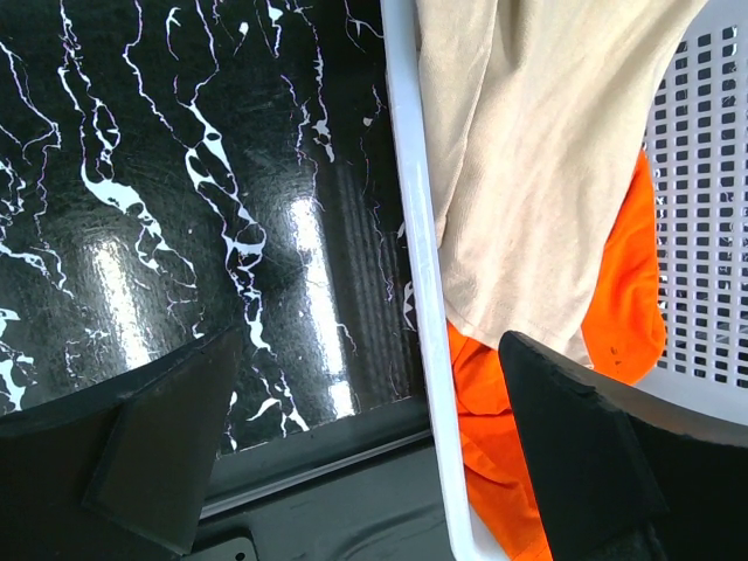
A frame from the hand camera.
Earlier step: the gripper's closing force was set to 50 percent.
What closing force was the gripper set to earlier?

The gripper's closing force was set to 50 percent.

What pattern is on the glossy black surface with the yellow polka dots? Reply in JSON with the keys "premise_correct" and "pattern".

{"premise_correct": false, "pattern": "white marble-like veins, not yellow polka dots"}

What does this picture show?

A gripper's two dark fingers are above a white perforated basket holding tan and orange cloth, next to a glossy black surface with white marble-like veins.

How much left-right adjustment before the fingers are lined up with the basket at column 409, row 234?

Right: 1.7 centimetres

